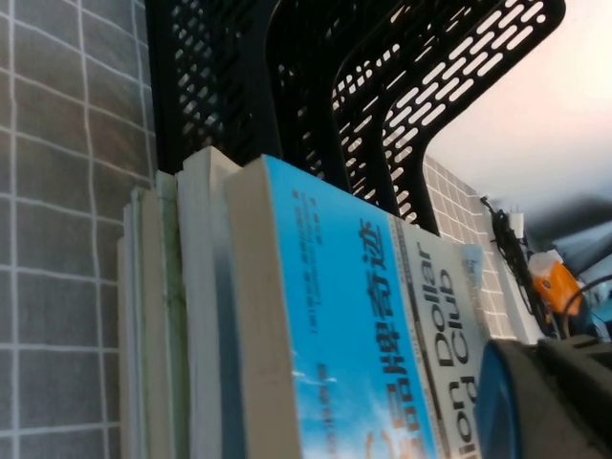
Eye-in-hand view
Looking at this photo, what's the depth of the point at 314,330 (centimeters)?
22.5 cm
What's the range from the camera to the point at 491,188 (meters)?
1.194 m
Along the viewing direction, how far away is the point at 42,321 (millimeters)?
296 mm
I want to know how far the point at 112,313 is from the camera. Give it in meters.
0.331 m
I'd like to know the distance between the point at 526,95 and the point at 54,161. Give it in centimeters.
74.4 cm
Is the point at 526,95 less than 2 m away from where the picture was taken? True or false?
true
